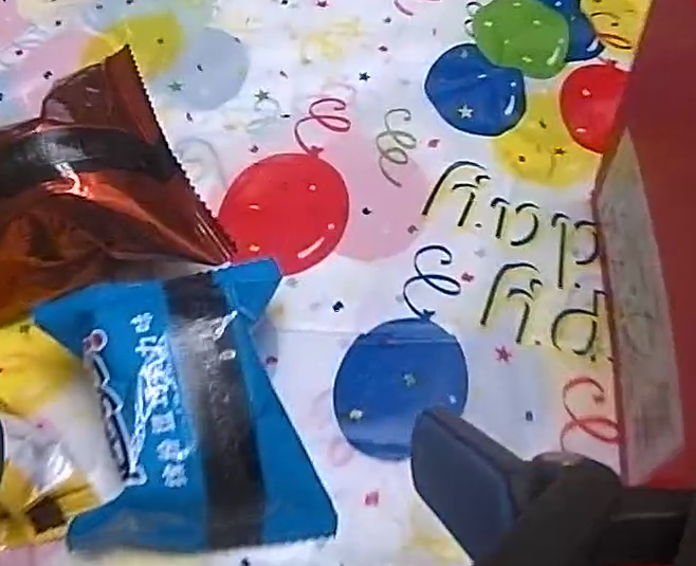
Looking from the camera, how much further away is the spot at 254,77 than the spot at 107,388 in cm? 11.5
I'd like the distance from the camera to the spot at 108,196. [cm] 21.3
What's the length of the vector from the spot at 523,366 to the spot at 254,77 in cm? 15.3
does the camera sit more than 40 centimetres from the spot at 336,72 No.
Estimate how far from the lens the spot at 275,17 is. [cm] 32.2
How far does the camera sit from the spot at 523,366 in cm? 23.3
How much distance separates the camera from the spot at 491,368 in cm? 23.2
